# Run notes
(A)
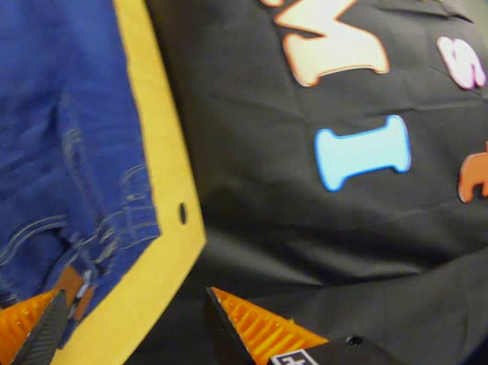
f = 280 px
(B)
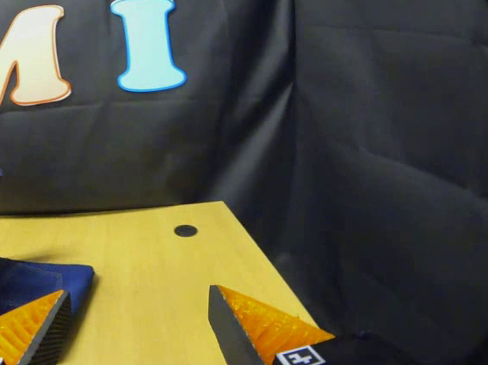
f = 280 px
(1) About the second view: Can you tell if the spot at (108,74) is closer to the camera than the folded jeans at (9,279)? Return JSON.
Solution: {"answer": false}
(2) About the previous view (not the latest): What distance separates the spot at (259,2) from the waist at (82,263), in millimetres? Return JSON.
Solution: {"answer_mm": 716}
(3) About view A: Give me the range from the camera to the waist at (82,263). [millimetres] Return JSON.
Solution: {"answer_mm": 223}
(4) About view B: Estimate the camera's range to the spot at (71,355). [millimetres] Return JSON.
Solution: {"answer_mm": 232}
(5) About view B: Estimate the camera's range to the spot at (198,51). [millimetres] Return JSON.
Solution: {"answer_mm": 601}
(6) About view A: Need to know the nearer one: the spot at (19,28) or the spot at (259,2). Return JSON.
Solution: {"answer": "spot at (19,28)"}
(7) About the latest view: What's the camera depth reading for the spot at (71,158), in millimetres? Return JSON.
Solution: {"answer_mm": 535}
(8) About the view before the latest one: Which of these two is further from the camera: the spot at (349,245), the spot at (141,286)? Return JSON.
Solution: {"answer": "spot at (349,245)"}
